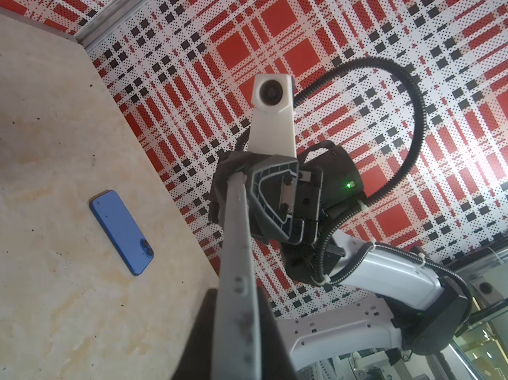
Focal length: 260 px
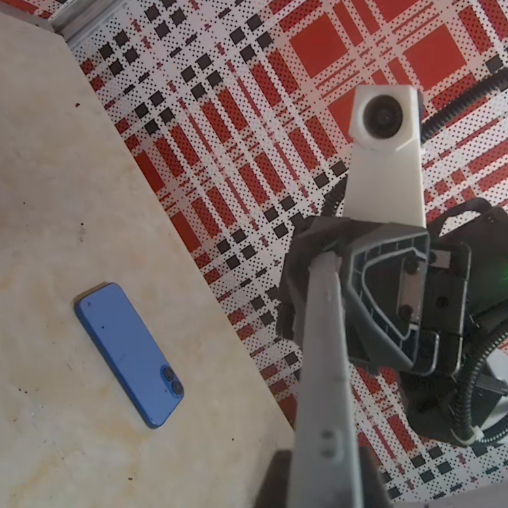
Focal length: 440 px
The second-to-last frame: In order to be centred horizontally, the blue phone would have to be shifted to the right.
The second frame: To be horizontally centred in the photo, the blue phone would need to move right.
